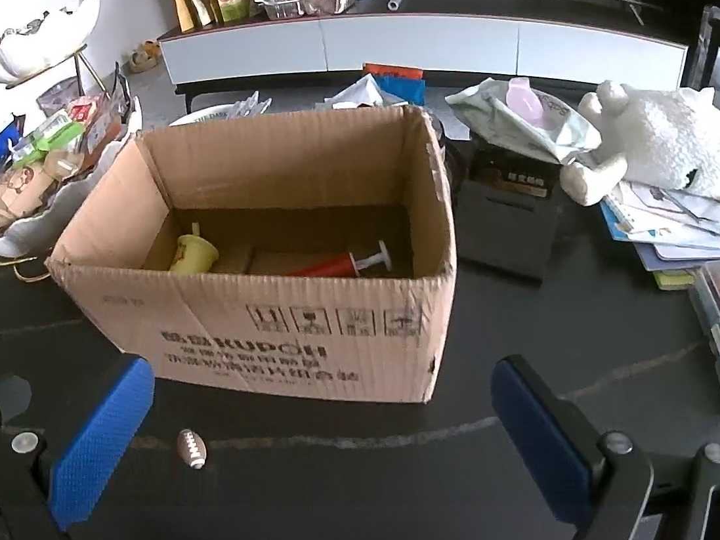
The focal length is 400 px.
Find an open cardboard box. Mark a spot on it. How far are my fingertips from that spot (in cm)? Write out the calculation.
Where the fingertips would meet: pixel (327, 347), depth ≈ 12.9 cm
Open cardboard box: pixel (269, 320), depth ≈ 19.6 cm
Ahead = object depth - fingertip depth = 19.6 - 12.9 = 6.7 cm
Right of the fingertips ≈ -2.8 cm
Down from the fingertips ≈ 0.5 cm
Distance = sqrt(ahead^2 + right^2 + down^2) = sqrt(6.7^2 + (-2.8)^2 + 0.5^2) = 7.3 cm
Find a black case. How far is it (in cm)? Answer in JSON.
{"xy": [508, 215], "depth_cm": 34.0}
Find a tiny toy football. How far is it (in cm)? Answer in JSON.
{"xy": [191, 448], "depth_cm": 24.6}
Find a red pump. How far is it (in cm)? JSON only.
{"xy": [335, 264], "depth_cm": 32.2}
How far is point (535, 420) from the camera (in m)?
0.077
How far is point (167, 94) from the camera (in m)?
1.997
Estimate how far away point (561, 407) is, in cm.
7.5
